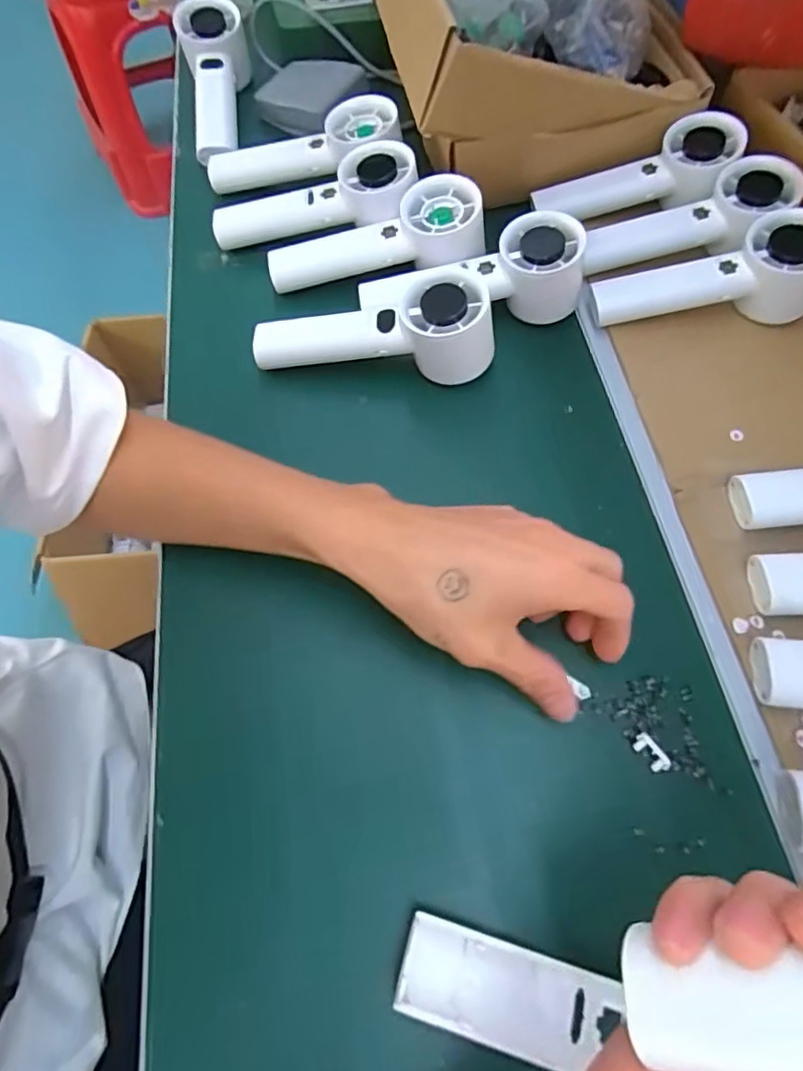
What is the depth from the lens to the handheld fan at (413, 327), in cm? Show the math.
Opposite edges: (255, 327), (493, 325)
True span across the line of sight ≈ 16.1 cm
Span in the image = √((493 − 255)² + (327 − 325)²) = 238 px
Focal length ≈ 590 px
Depth = focal length × true span / span in the image = 590 × 16.1 / 238 = 39.9 cm
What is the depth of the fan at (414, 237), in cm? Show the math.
Opposite edges: (267, 252), (483, 211)
True span across the line of sight ≈ 15.9 cm
Span in the image = √((483 − 267)² + (252 − 211)²) = 220 px
Depth = focal length × true span / span in the image = 590 × 15.9 / 220 = 42.6 cm
